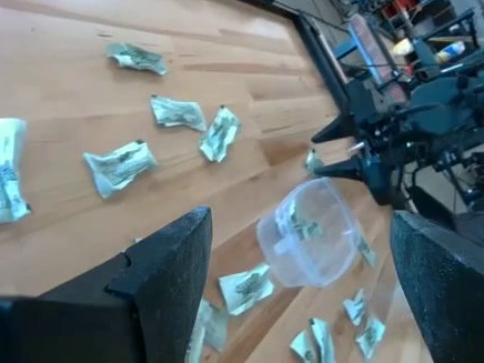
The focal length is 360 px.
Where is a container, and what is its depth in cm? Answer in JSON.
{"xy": [309, 231], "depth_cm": 41.3}
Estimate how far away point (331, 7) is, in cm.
454.1
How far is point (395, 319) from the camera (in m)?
0.536
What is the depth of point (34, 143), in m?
0.225
